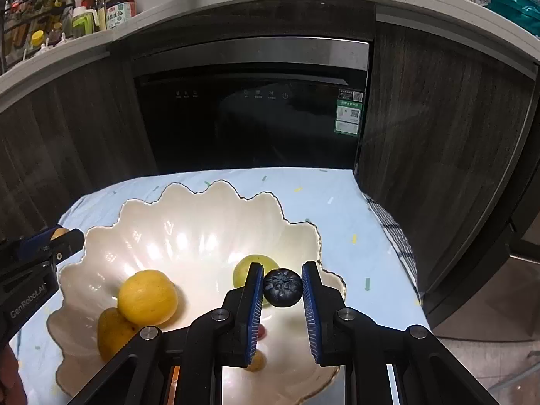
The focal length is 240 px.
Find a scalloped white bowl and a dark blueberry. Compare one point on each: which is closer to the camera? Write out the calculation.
Scalloped white bowl: pixel (189, 236), depth ~ 26.5 cm
Dark blueberry: pixel (281, 282), depth ~ 11.0 cm
Compare the depths: 11.0 < 26.5
Closer: dark blueberry
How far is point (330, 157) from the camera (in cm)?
45.8
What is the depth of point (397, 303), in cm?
21.2
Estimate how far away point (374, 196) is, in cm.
47.7
